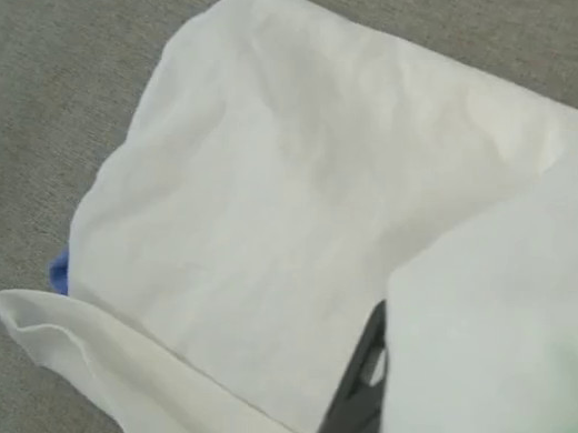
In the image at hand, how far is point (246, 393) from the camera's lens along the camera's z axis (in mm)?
203

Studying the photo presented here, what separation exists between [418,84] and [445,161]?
0.121 ft

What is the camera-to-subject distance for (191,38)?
0.269 meters

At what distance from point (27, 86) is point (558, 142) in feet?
0.823

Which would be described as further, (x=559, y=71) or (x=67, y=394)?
(x=67, y=394)

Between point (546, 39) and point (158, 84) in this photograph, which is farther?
point (158, 84)

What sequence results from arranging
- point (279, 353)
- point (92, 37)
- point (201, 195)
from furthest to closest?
1. point (92, 37)
2. point (201, 195)
3. point (279, 353)

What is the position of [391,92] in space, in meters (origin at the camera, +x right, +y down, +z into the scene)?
(0.042, -0.051, 0.225)

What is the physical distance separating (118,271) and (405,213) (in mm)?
119

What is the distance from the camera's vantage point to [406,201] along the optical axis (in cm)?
20.6

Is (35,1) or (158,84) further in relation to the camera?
(35,1)

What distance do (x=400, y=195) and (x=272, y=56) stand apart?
0.089 m

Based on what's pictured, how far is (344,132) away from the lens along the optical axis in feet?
0.744

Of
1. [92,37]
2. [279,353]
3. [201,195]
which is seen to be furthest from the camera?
[92,37]

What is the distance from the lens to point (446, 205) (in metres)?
0.198

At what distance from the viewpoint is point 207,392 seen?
206 mm

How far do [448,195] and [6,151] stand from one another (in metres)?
0.212

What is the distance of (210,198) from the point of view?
0.239m

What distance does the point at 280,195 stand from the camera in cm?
22.5

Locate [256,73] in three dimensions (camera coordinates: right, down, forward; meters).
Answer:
(-0.013, -0.061, 0.249)

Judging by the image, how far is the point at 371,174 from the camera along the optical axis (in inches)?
8.50

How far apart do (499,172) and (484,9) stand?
0.080m

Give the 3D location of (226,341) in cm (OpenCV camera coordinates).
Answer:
(-2.3, 4.6, 21.1)
